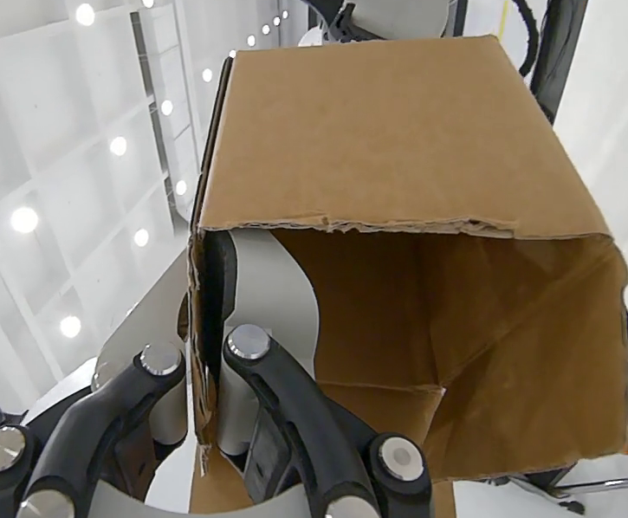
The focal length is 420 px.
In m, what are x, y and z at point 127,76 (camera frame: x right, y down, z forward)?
(-2.160, -2.112, 4.363)

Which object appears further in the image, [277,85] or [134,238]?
[134,238]

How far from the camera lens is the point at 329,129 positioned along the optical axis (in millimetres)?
102

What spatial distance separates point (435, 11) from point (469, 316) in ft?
0.46

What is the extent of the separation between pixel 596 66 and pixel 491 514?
0.44m

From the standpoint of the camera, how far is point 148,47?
4.60 metres

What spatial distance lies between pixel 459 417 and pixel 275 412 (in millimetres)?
107

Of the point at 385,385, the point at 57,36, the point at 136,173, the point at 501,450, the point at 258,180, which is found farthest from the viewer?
the point at 136,173

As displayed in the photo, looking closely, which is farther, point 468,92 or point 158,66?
point 158,66

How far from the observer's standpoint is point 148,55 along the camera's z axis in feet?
15.16

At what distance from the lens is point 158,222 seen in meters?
5.16

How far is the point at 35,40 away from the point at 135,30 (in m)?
1.38

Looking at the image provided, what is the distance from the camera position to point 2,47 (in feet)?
9.79

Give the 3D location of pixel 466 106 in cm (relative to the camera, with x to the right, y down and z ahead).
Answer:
(3.8, -3.9, 11.3)

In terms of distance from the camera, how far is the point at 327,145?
0.10 meters

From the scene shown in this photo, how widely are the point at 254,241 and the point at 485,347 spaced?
0.09 meters

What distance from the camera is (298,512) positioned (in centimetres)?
6.4

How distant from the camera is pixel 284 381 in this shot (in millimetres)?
78

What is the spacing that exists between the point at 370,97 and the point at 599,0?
1.569ft

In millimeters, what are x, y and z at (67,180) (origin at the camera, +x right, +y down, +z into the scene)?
(-2527, -790, 3801)

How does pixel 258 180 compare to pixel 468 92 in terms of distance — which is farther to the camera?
pixel 468 92

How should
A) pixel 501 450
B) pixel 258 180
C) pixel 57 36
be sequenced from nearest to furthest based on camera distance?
pixel 258 180
pixel 501 450
pixel 57 36

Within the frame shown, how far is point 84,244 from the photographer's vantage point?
4074mm
